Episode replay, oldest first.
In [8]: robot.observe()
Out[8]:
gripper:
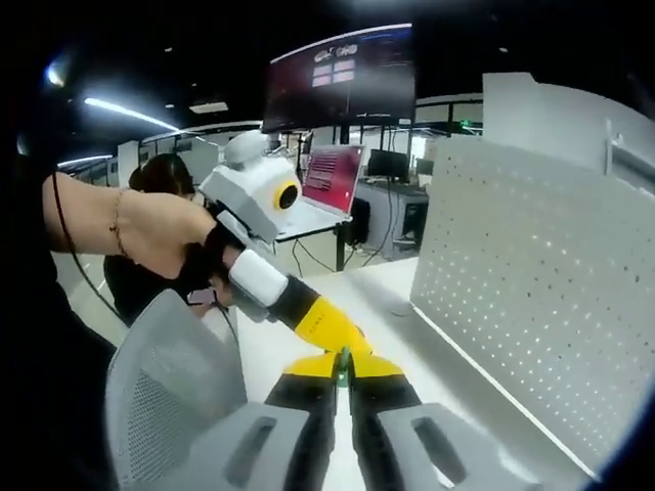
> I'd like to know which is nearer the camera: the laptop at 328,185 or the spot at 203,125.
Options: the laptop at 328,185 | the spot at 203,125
the laptop at 328,185
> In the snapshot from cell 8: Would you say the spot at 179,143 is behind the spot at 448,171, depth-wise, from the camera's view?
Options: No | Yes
Yes
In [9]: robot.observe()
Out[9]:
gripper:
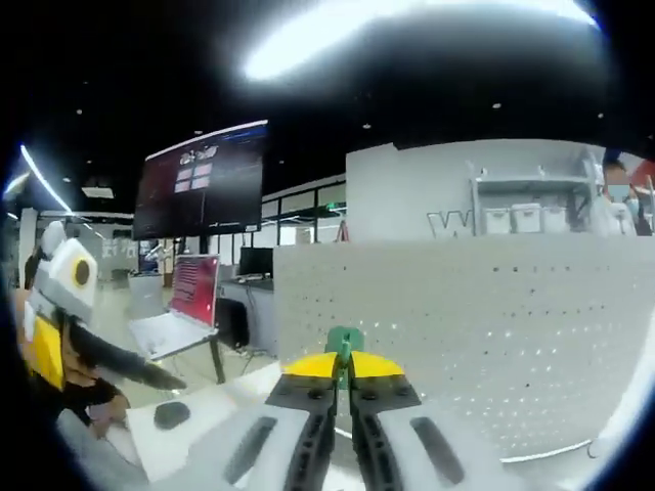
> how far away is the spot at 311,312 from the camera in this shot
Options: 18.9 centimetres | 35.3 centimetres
35.3 centimetres
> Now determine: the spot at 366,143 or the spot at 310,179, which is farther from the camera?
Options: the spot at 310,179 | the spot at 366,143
the spot at 310,179
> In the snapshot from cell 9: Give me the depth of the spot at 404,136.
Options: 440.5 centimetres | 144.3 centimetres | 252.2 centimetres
252.2 centimetres
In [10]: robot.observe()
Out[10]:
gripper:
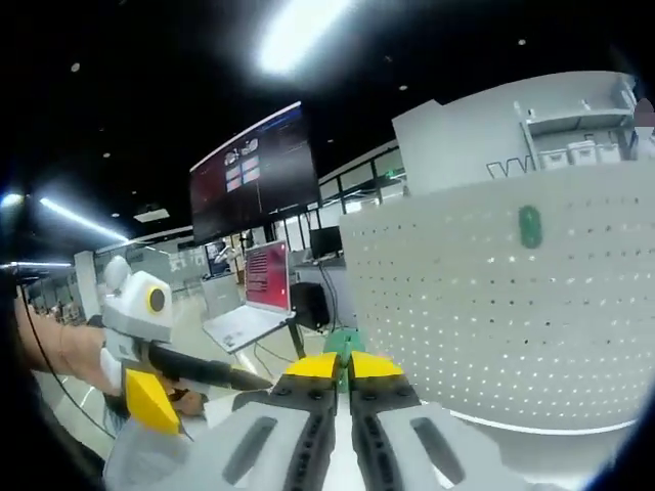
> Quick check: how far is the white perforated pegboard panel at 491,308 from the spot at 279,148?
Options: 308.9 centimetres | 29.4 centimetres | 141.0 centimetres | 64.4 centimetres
64.4 centimetres
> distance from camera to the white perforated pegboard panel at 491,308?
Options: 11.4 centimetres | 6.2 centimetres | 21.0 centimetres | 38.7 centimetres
21.0 centimetres
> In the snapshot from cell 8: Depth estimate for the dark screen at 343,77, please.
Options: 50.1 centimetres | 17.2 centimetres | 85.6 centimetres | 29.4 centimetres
50.1 centimetres
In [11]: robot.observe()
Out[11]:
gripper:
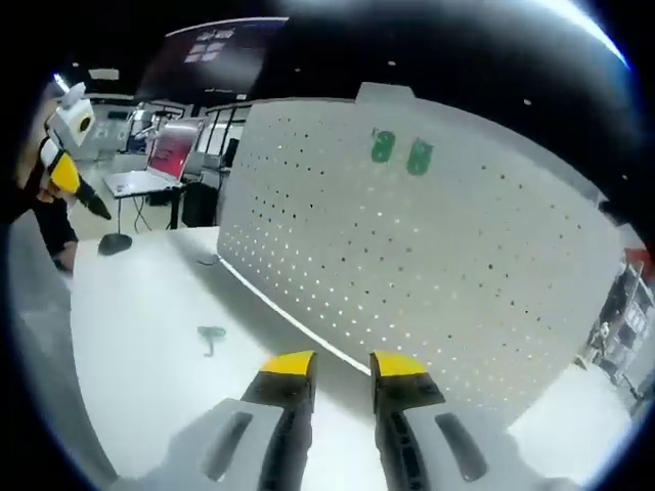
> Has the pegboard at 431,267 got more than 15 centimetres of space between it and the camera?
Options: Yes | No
Yes
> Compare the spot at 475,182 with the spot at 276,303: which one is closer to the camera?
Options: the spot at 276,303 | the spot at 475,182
the spot at 475,182
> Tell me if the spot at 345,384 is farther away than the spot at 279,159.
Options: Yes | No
No
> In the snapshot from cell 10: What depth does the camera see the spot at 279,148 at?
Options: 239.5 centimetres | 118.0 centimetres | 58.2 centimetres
58.2 centimetres
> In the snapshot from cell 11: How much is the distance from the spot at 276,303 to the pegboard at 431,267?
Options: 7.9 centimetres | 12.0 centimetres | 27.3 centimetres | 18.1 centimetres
27.3 centimetres
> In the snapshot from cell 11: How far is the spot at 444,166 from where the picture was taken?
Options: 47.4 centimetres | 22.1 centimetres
22.1 centimetres
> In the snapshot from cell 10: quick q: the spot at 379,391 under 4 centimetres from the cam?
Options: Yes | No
No
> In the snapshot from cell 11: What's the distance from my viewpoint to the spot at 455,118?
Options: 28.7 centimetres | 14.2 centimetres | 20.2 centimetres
20.2 centimetres
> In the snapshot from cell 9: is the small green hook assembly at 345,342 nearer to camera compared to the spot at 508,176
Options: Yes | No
Yes
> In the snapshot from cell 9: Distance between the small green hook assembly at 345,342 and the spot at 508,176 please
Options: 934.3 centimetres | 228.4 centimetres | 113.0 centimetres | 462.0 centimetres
228.4 centimetres
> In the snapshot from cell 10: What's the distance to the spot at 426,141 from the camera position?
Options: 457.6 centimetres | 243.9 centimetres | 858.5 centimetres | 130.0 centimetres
243.9 centimetres
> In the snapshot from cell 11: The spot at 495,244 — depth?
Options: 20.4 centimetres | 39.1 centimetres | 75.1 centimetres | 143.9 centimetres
20.4 centimetres
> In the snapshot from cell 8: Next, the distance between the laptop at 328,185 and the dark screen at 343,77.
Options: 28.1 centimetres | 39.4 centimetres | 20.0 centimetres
39.4 centimetres
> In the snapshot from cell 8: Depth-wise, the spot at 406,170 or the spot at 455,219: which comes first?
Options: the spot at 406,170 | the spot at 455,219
the spot at 455,219
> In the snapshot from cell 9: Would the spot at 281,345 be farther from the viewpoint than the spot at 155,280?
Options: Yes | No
No
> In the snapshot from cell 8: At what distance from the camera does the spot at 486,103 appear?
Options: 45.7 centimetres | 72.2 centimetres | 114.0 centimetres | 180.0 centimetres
180.0 centimetres
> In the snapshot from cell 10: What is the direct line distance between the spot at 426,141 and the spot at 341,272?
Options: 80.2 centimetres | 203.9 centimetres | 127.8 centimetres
203.9 centimetres
